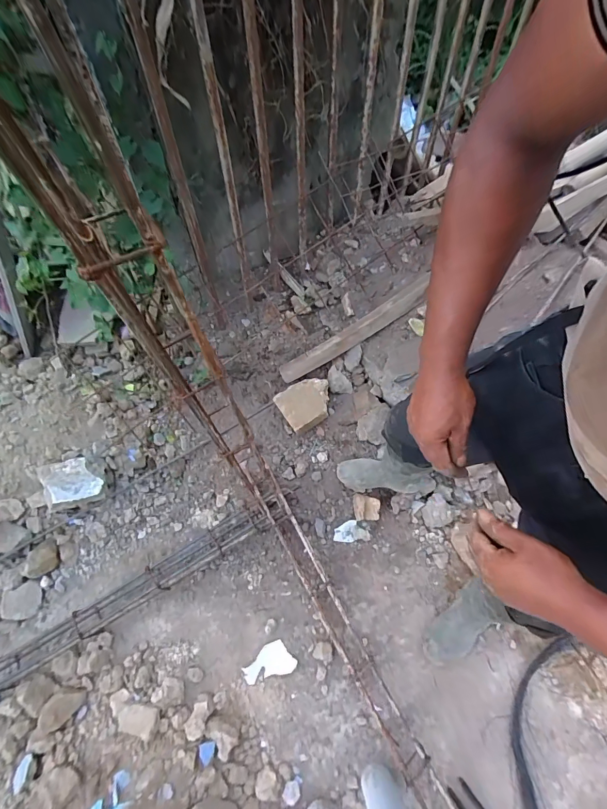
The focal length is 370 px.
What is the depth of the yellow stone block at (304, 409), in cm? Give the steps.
Edges: (280, 412), (328, 383)
Actual span ≈ 20.2 cm
Span in pixels = √((328 − 280)² + (412 − 383)²) = 56 px
Distance = focal length × actual span / span in pixels = 370 × 20.2 / 56 = 133.5 cm
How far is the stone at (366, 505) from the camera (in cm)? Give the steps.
Edges: (353, 507), (380, 507)
Actual span ≈ 8.9 cm
Span in pixels = 380 − 353 = 27 px
Distance = focal length × actual span / span in pixels = 370 × 8.9 / 27 = 122.0 cm
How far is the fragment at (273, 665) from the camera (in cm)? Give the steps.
Edges: (243, 677), (296, 660)
Actual span ≈ 15.6 cm
Span in pixels = √((296 − 243)² + (677 − 660)²) = 56 px
Distance = focal length × actual span / span in pixels = 370 × 15.6 / 56 = 103.1 cm
